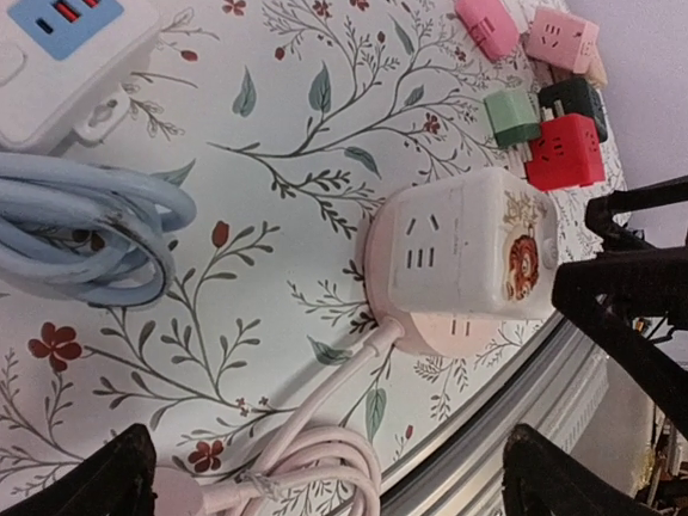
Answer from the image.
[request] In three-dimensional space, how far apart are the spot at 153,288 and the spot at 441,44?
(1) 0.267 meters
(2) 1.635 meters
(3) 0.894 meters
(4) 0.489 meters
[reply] (1)
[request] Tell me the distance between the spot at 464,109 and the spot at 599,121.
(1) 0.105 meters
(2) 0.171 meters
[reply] (2)
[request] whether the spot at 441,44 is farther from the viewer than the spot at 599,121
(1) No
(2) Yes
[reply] (1)
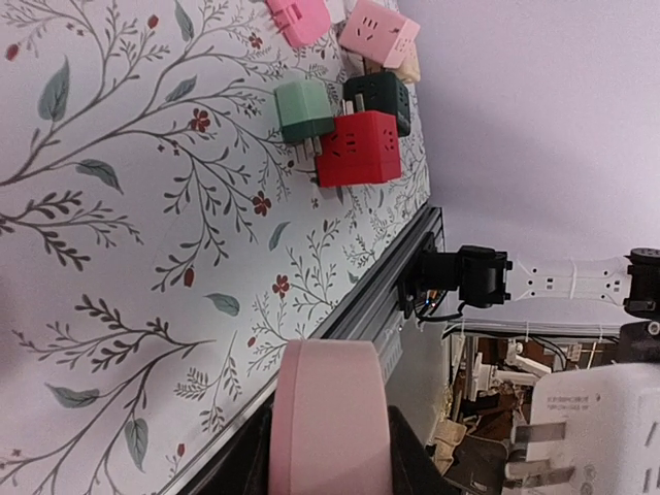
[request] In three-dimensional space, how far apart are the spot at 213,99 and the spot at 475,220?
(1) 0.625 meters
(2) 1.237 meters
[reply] (1)
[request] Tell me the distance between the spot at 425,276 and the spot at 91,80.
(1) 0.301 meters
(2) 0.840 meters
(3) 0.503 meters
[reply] (3)
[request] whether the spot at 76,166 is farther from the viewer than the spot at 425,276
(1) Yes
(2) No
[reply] (2)
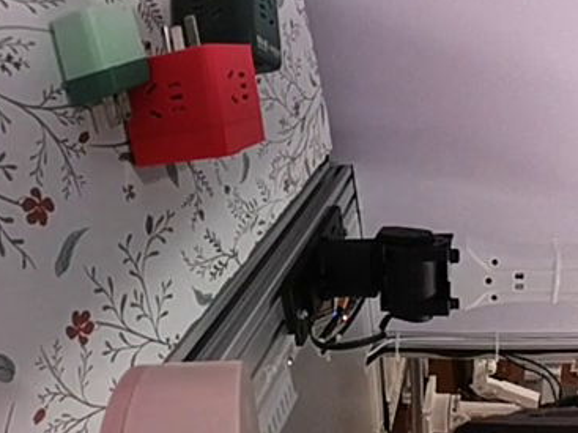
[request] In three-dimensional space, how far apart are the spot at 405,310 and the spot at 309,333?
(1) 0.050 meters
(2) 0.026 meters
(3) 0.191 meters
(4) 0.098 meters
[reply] (4)
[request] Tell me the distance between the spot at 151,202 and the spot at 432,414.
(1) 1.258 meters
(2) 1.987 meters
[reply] (1)
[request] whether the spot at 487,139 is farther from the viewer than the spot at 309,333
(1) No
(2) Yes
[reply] (2)
